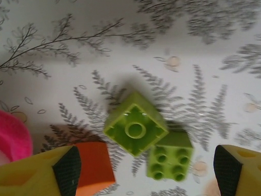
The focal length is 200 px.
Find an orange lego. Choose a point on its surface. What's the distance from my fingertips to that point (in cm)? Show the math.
Where the fingertips would meet: pixel (147, 154), depth ≈ 9.4 cm
Orange lego: pixel (93, 169), depth ≈ 13.9 cm
Ahead = object depth − fingertip depth = 13.9 − 9.4 = 4.5 cm
Right of the fingertips ≈ -3.7 cm
Down from the fingertips ≈ 2.7 cm
Straight-line distance = √(ahead² + right² + down²) = √(4.5² + (-3.7)² + 2.7²) = 6.4 cm
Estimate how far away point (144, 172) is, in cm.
17.6
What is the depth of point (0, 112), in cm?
10.8
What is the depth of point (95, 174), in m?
0.14
